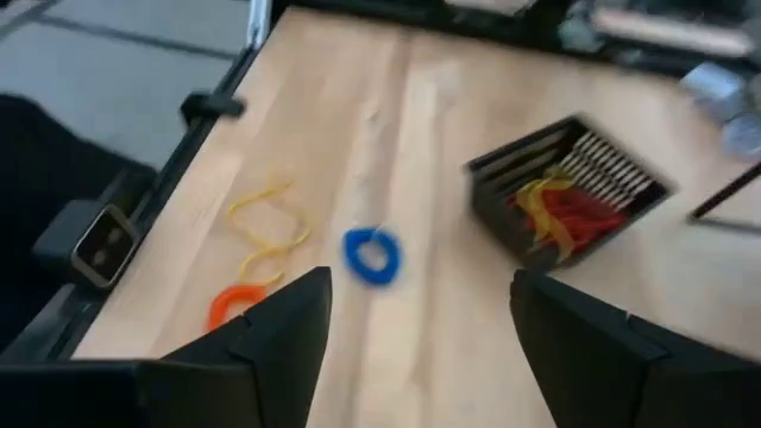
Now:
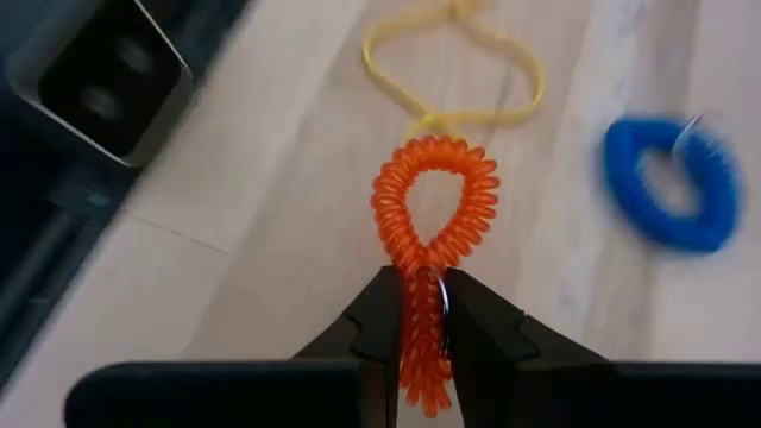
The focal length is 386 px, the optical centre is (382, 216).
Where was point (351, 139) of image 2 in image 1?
[223, 258]
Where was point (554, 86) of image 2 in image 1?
[323, 219]
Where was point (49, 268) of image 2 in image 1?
[62, 343]
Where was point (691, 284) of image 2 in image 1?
[384, 298]
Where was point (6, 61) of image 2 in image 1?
[70, 246]
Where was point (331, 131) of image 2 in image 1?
[212, 255]
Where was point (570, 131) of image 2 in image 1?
[330, 239]
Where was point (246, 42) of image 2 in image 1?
[166, 218]
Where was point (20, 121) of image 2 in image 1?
[67, 269]
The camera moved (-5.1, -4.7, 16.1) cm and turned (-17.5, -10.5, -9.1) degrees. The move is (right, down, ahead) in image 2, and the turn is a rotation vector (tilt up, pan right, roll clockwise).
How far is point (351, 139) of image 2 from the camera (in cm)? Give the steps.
Match in image 1: (223, 258)
Lens distortion: small
Without the rotation = (223, 258) rotated by (17.5, 10.5, 9.1) degrees = (303, 120)
Disparity in x = 303 - 351 = -48 px
Pixels from centre = 303 - 382 = -79 px
Depth = (focal length * move right - pixels from centre * move ahead) / disparity = (386 * (-5.1) - (-79) * 16.1) / (-48) = (-1968.6 - (-1271.9)) / (-48) = -696.7 / (-48) = 14.5 cm
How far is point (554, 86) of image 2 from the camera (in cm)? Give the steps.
Match in image 1: (323, 219)
Lens distortion: small
Without the rotation = (323, 219) rotated by (17.5, 10.5, 9.1) degrees = (403, 94)
Disparity in x = 403 - 554 = -151 px
Pixels from centre = 403 - 382 = 21 px
Depth = (focal length * move right - pixels from centre * move ahead) / disparity = (386 * (-5.1) - 21 * 16.1) / (-151) = (-1968.6 - 338.1) / (-151) = -2306.7 / (-151) = 15.3 cm
